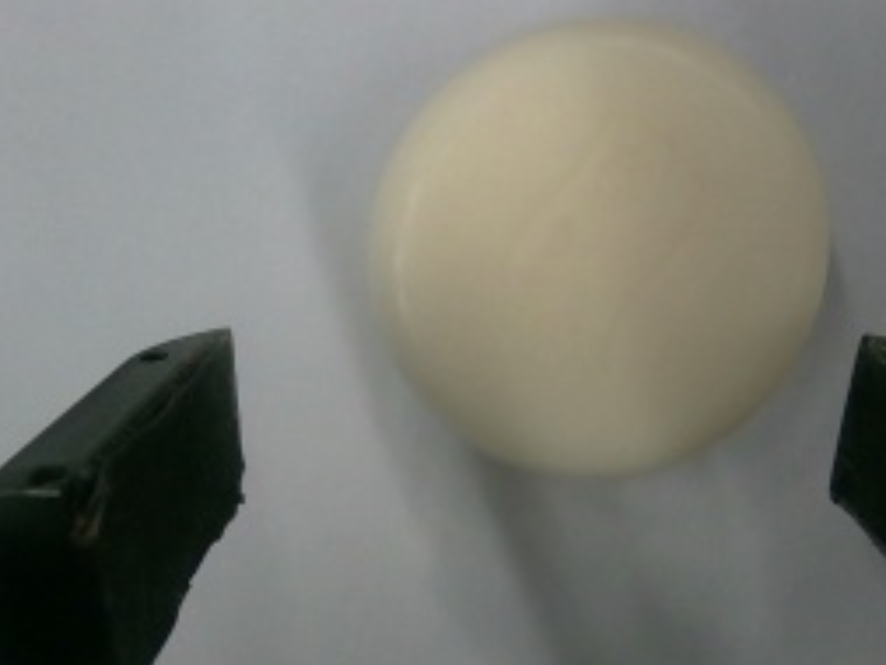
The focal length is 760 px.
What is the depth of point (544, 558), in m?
0.148
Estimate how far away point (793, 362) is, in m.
0.107
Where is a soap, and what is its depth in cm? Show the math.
Position in the image: (597, 243)
Edge pixels: (438, 406), (763, 82)
Size in the image = sqrt((763 - 438)^2 + (406 - 82)^2) = 459 px
Physical size ≈ 6.2 cm
Distance = focal length * physical size / size in the image = 760 * 6.2 / 459 = 10.3 cm
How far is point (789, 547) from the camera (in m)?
0.145
